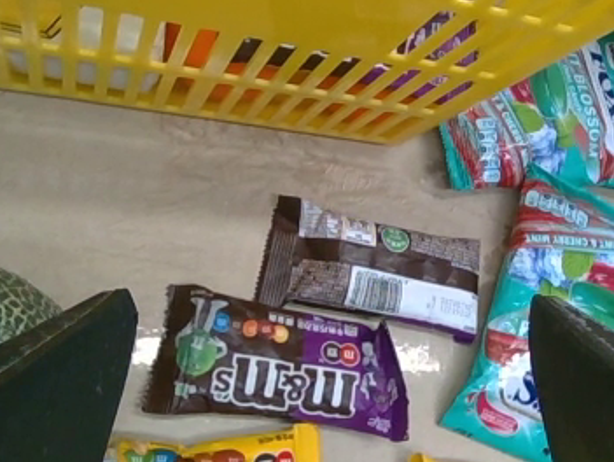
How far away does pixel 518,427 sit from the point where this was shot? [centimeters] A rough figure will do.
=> Looks like 38 centimeters.
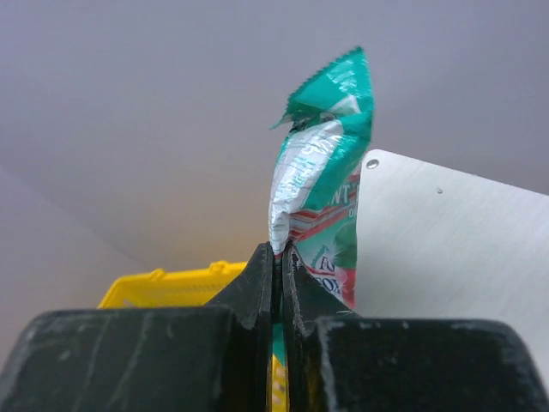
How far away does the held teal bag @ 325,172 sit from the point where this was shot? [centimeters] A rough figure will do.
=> Looks like 12 centimeters.
